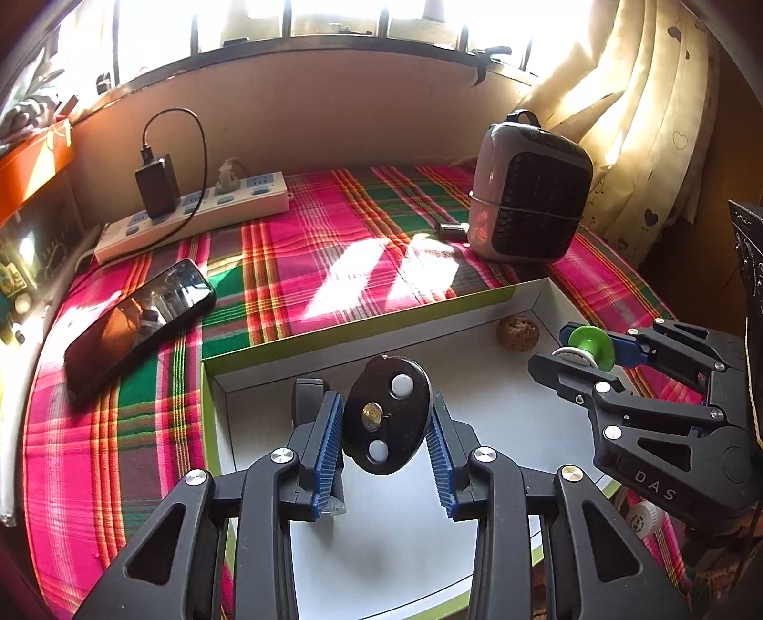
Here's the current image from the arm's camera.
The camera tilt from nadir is 44°.
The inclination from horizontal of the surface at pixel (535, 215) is 84°.
